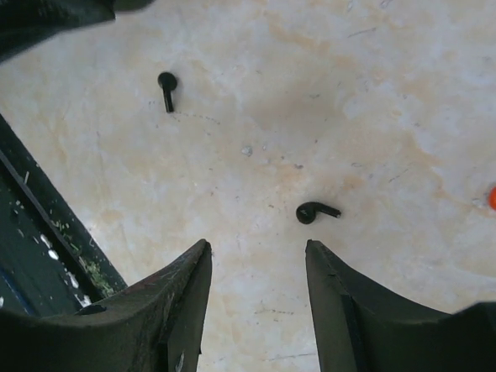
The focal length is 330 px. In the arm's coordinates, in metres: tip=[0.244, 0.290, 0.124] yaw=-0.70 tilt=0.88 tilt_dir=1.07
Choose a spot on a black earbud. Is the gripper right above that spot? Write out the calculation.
Black earbud: at (307, 211)
Where the gripper would land: (295, 225)
Offset right in the image ~ 0.010 m
Offset up in the image ~ 0.011 m
Image right, in the arm's axes = (cos(yaw), sin(yaw)) = (cos(-0.70), sin(-0.70)) = (0.765, -0.644)
Image up, in the arm's axes = (-sin(yaw), cos(yaw)) = (0.644, 0.765)
Move = offset right * image right + offset up * image up = 0.010 * (0.765, -0.644) + 0.011 * (0.644, 0.765) = (0.015, 0.002) m
Target = tip + move = (0.244, 0.290) + (0.015, 0.002) = (0.259, 0.292) m
Length of the move = sqrt(0.015**2 + 0.002**2) = 0.015 m
Lined up (within 0.02 m)? 0.015 < 0.02, so yes
